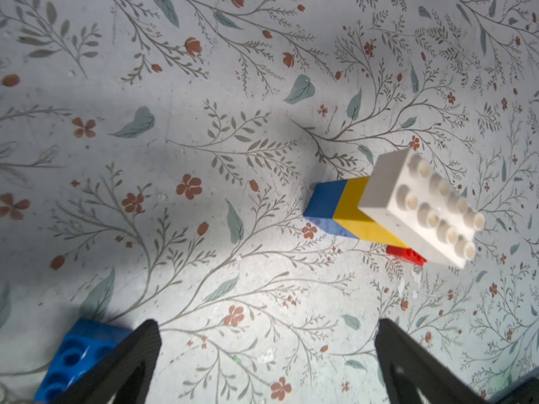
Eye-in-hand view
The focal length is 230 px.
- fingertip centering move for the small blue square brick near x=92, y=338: 9.4cm to the left, 2.9cm down
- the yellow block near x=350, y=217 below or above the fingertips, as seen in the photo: above
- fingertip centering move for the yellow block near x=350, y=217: 5.4cm to the right, 1.5cm up
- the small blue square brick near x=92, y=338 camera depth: 12.2cm
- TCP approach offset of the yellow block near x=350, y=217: 6.1cm
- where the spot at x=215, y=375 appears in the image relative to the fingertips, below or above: below
